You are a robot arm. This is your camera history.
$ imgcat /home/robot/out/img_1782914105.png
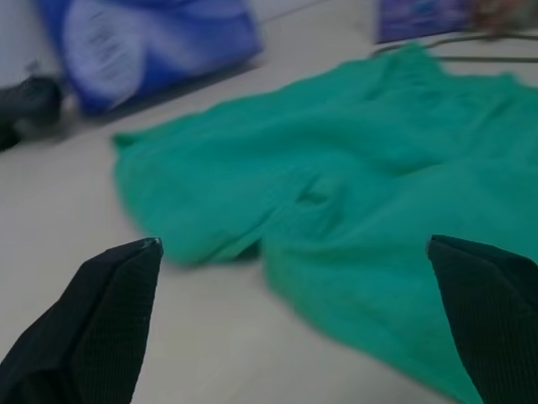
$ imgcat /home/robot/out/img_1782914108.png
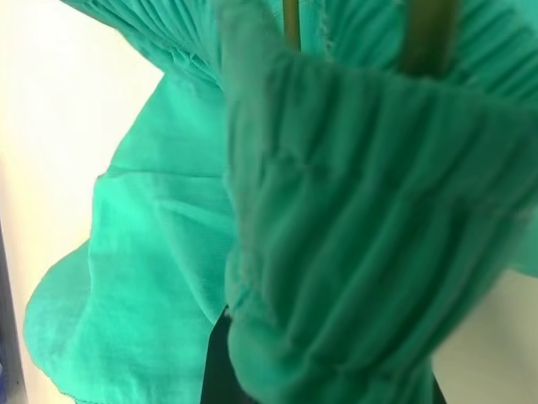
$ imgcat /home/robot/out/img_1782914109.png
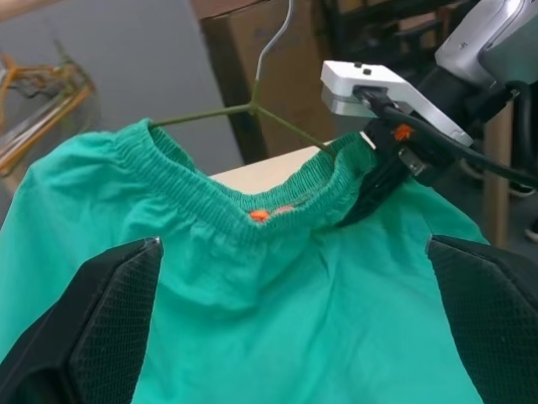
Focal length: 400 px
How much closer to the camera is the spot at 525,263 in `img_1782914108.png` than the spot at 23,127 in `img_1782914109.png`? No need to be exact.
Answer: 42cm
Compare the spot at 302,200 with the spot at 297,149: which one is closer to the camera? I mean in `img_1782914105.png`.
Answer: The spot at 302,200
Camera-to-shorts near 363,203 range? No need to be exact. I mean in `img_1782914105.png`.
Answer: 24cm
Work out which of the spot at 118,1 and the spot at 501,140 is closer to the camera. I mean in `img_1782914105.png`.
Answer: The spot at 501,140
